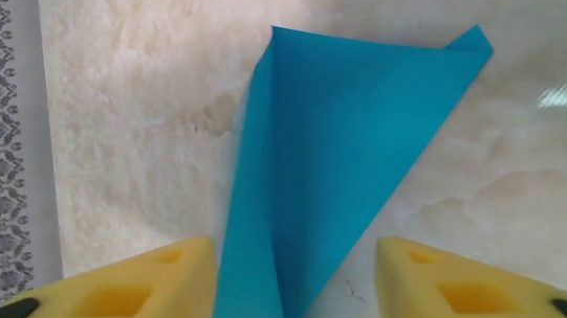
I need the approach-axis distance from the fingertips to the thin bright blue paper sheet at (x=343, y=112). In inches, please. Around 3.7 in to go.
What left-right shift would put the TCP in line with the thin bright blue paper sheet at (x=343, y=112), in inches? 0.9 in right, more or less.
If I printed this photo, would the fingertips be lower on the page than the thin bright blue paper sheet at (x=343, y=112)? Yes.
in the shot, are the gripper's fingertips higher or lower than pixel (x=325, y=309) The gripper's fingertips are higher in the shot.
